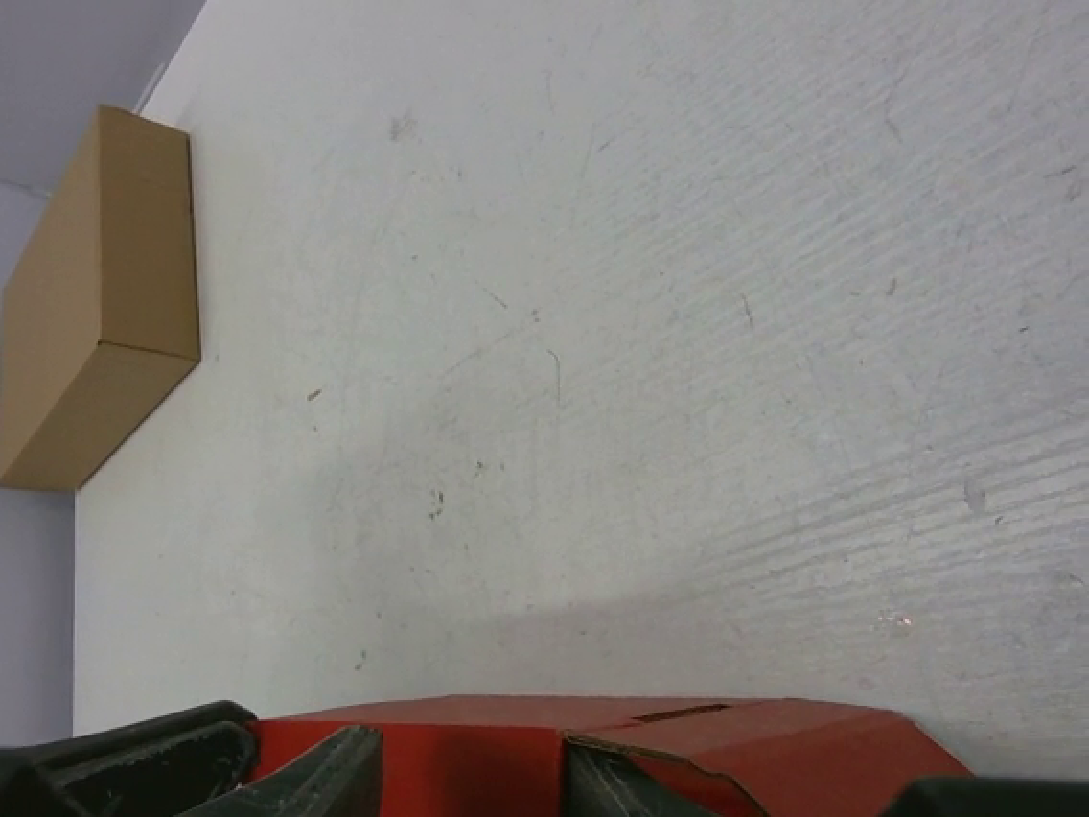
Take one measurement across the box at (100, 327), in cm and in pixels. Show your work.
Real size ~ 26.8 cm
Opposite edges: (94, 470), (110, 108)
Apparent size = sqrt((110 - 94)**2 + (470 - 108)**2) = 362 px
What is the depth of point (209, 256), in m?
0.480
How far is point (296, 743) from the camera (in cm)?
20.2
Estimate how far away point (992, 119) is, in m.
0.160
